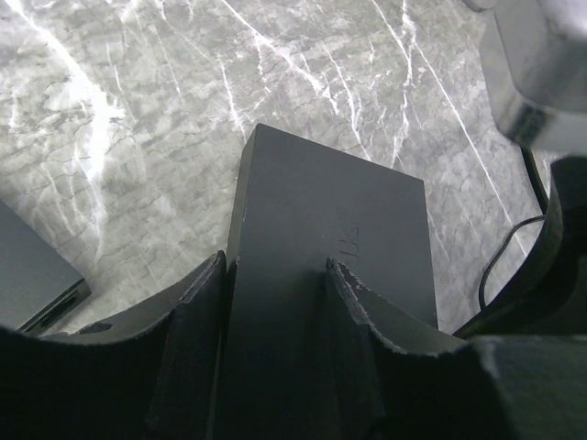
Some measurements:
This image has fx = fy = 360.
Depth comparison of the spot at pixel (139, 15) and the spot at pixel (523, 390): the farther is the spot at pixel (139, 15).
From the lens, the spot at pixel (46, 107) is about 161 millimeters away.
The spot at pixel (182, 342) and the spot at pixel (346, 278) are 55 millimeters apart.
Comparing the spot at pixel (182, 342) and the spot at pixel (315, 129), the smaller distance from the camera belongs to the spot at pixel (182, 342).
